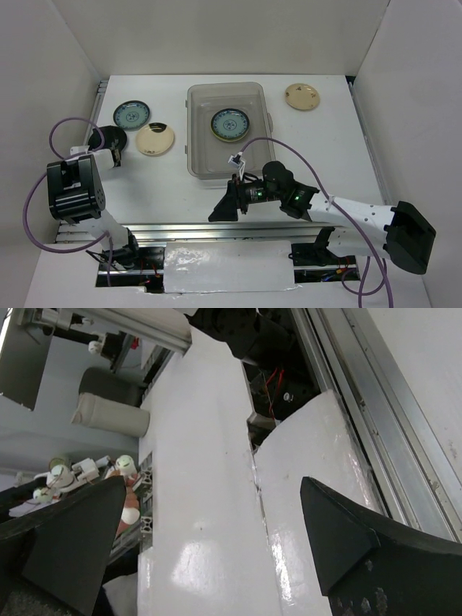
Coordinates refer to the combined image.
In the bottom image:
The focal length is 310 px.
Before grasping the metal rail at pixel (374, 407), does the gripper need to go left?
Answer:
No
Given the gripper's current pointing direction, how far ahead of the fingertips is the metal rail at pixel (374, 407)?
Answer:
About 0.142 m along the axis.
